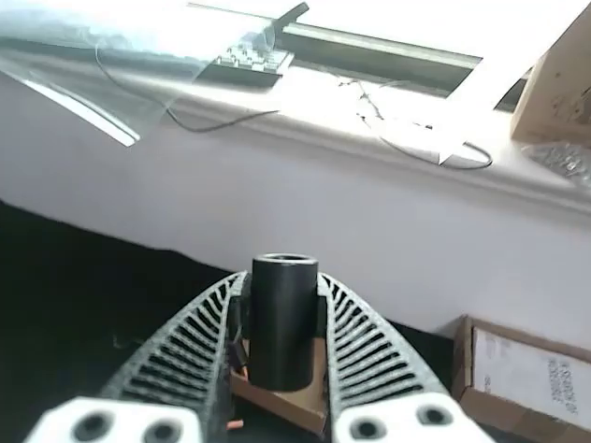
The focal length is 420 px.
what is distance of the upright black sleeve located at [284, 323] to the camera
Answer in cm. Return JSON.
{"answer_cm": 13}
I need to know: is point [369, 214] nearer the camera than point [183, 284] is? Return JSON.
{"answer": true}
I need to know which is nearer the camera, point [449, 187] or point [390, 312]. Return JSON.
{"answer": "point [449, 187]"}
